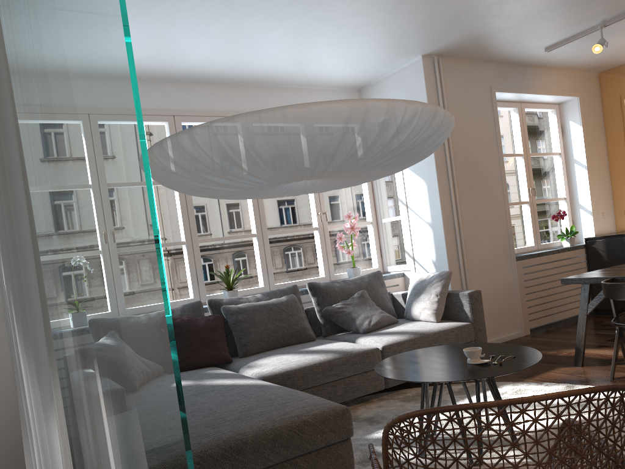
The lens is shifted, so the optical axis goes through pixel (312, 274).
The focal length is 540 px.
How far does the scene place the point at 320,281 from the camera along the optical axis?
5.40 metres

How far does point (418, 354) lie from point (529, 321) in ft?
9.89

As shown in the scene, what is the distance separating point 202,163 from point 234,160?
138mm

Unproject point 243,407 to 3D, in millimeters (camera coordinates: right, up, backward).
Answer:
(-332, -631, -2585)

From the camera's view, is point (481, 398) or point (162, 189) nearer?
point (481, 398)

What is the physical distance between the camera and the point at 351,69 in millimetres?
5079

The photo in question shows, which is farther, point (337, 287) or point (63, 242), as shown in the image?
point (337, 287)

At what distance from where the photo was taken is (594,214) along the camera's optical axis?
6245 millimetres

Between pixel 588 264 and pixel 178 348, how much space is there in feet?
15.5

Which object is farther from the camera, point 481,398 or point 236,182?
point 481,398

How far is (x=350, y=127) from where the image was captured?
196 cm

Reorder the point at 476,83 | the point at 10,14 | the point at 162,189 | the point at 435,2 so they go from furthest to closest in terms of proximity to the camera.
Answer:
the point at 162,189
the point at 476,83
the point at 435,2
the point at 10,14

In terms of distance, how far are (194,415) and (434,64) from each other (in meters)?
3.98

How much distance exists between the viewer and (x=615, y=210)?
6467mm

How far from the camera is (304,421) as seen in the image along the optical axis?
2.38 metres

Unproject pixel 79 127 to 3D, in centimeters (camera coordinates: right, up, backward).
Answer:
(-48, 30, -111)

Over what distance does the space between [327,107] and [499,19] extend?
3207mm

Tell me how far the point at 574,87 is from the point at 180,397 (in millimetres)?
6672

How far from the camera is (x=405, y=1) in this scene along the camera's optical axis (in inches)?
149

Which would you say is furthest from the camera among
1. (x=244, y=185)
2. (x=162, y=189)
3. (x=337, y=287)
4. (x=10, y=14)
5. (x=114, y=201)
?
(x=162, y=189)

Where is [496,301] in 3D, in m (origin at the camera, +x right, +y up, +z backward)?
(1.82, -0.26, -5.34)

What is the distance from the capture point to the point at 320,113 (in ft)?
6.21

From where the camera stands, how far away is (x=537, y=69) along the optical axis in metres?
5.82
